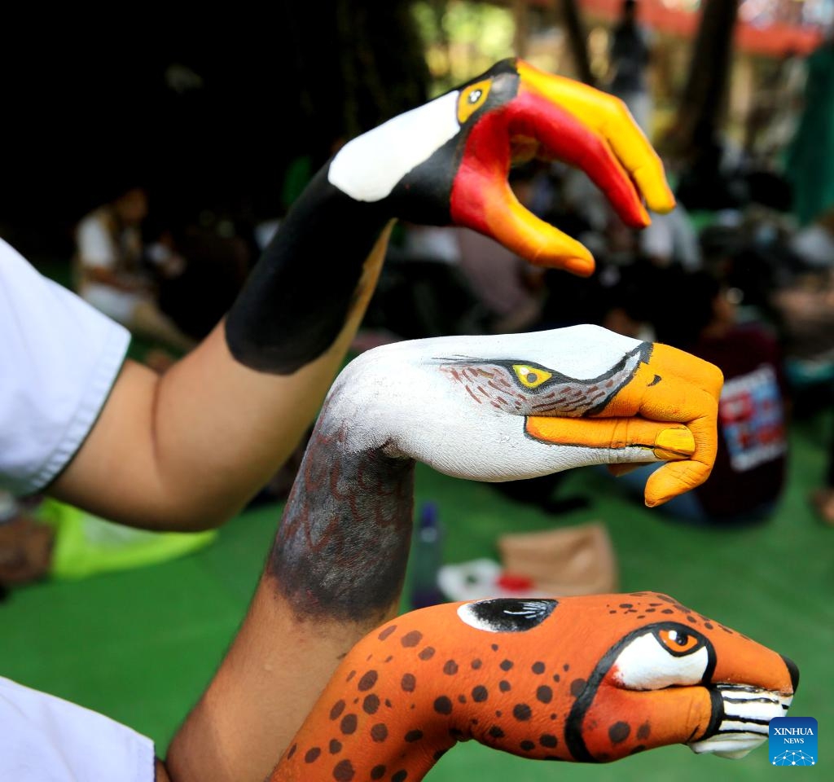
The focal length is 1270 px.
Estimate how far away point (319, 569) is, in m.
1.066
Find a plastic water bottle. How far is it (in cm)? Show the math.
Position in the image: (426, 558)
Edge pixels: (423, 607), (428, 502)
Apparent size = √((428 − 423)² + (607 − 502)²) = 105 px
Actual size ≈ 20.0 cm
Depth = focal length × actual size ÷ apparent size = 1270 × 20.0 ÷ 105 = 241.9 cm
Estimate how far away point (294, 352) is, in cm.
127.7
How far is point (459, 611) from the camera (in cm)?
97.6
